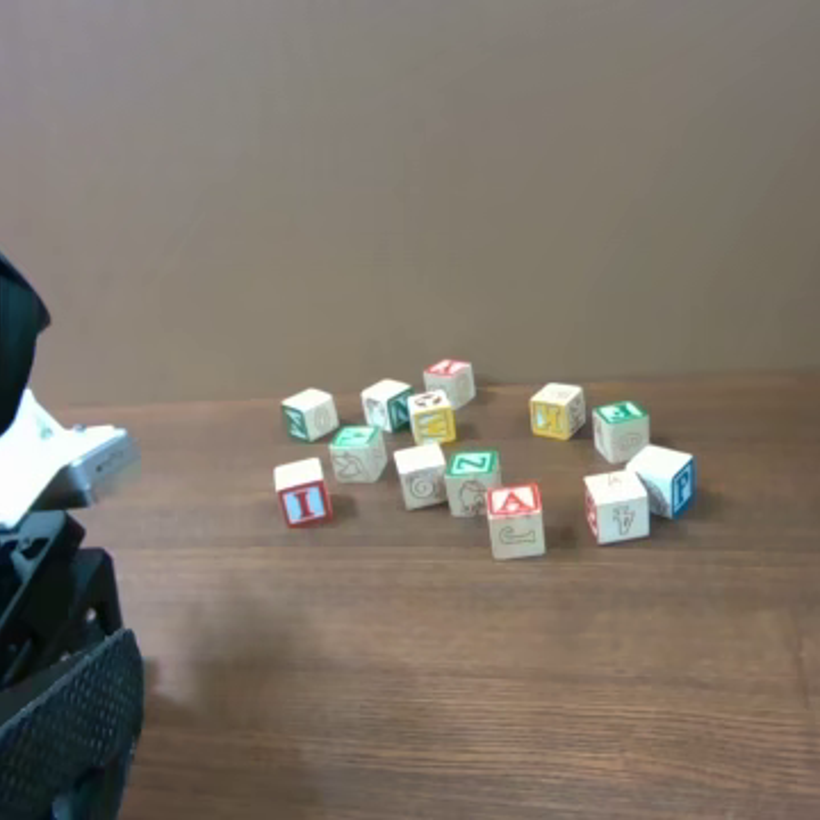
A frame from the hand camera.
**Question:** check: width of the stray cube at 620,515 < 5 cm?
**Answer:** yes

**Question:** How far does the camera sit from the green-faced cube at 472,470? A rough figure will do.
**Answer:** Somewhere near 46 cm.

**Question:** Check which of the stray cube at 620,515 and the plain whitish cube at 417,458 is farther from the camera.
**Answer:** The farther one is the plain whitish cube.

